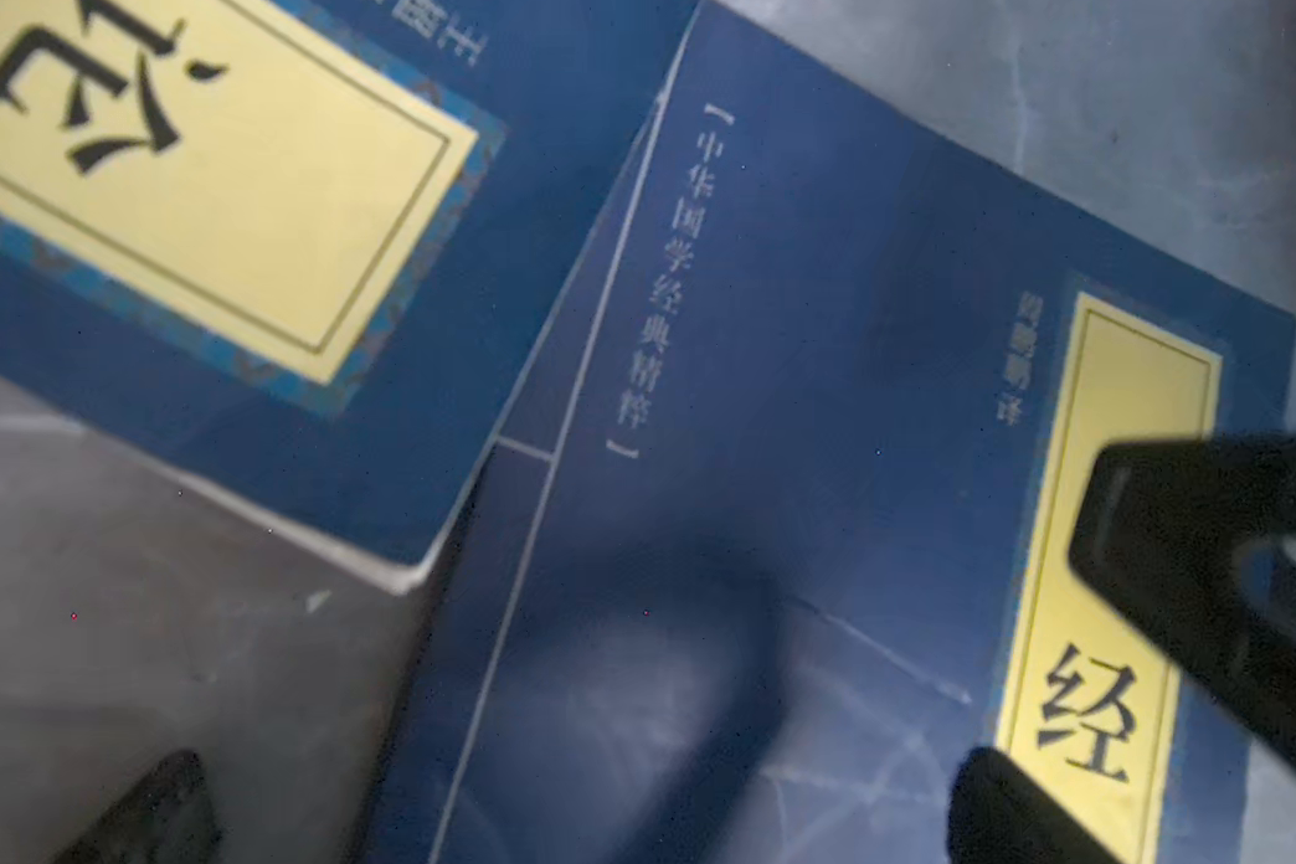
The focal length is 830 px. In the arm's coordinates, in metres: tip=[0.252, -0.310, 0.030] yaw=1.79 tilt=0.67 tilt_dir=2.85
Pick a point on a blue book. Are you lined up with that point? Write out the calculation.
Blue book: at (769, 600)
Going straight down, the gripper lands at: (541, 764)
Gap right in the image ~ 0.033 m
Gap up in the image ~ 0.017 m
Image right, in the arm's axes = (cos(yaw), sin(yaw)) = (cos(1.79), sin(1.79)) = (-0.217, 0.976)
Image up, in the arm's axes = (-sin(yaw), cos(yaw)) = (-0.976, -0.217)
Move = gap right * image right + gap up * image up = 0.033 * (-0.217, 0.976) + 0.017 * (-0.976, -0.217) = (-0.024, 0.029) m
New position = tip + move = (0.252, -0.310) + (-0.024, 0.029) = (0.228, -0.281) m
Distance to move = sqrt((-0.024)**2 + 0.029**2) = 0.038 m
Lined up (within 0.02 m)? 0.038 >= 0.02, so no
